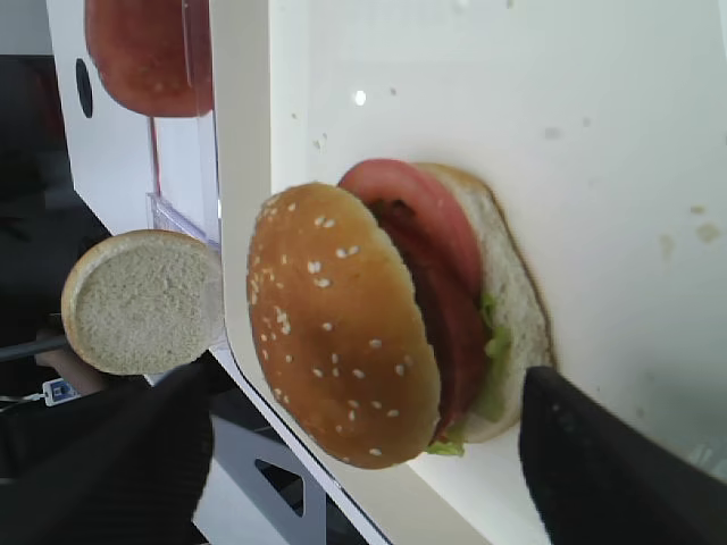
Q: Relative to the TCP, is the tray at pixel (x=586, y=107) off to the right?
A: yes
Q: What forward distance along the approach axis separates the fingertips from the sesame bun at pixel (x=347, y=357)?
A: roughly 1.8 centimeters
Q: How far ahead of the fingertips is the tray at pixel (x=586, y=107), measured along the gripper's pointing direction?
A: roughly 3.9 centimeters
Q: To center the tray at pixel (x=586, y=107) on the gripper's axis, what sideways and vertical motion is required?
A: right: 5.3 centimeters, up: 5.8 centimeters
